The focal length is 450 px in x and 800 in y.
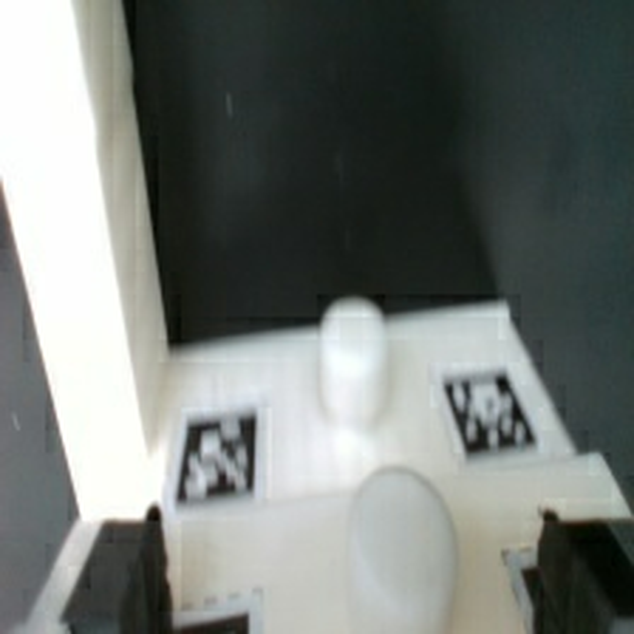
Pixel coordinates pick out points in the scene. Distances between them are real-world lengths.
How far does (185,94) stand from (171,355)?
45mm

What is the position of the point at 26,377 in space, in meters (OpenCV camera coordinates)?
(-0.093, 0.012, 0.142)

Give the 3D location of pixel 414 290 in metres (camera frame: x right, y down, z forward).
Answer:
(0.031, -0.004, 0.148)

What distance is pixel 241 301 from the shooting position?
142mm

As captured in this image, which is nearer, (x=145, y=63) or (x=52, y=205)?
(x=52, y=205)

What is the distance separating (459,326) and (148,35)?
0.338 feet

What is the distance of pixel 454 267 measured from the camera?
147 mm

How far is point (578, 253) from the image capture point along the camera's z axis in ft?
0.492

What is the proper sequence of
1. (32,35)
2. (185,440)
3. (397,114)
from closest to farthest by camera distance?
(32,35)
(185,440)
(397,114)

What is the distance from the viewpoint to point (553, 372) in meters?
0.164

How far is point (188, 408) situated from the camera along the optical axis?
0.371 feet

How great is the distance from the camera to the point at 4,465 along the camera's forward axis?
0.495ft

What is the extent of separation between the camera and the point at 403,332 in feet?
0.478

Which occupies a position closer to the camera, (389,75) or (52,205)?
(52,205)

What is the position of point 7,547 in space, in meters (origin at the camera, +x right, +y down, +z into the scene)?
(-0.114, 0.048, 0.161)

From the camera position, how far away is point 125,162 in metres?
0.113

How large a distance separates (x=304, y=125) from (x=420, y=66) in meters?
0.034

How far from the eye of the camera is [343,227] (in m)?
0.139

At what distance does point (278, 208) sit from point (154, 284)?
0.128 feet

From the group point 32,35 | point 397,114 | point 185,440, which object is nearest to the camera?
point 32,35

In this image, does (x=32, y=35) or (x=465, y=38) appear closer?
(x=32, y=35)
